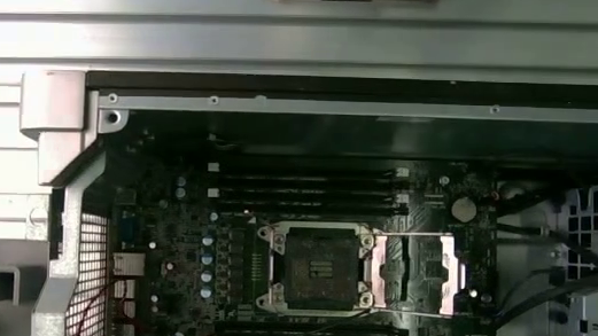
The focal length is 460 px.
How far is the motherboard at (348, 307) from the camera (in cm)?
36.7
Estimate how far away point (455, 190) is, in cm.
36.8
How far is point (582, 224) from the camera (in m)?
0.359
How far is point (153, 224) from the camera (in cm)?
36.9
